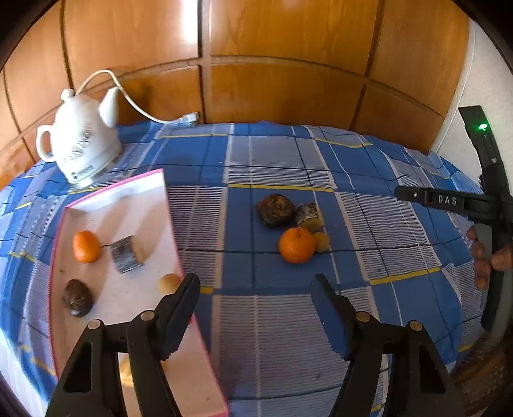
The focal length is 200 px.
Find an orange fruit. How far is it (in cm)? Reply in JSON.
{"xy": [296, 245], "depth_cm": 19.6}
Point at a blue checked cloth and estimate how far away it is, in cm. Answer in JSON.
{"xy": [399, 259], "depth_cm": 22.1}
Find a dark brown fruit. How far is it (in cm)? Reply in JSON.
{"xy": [276, 210], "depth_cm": 23.3}
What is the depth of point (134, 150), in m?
0.342
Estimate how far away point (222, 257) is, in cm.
21.5
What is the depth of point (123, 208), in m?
0.240
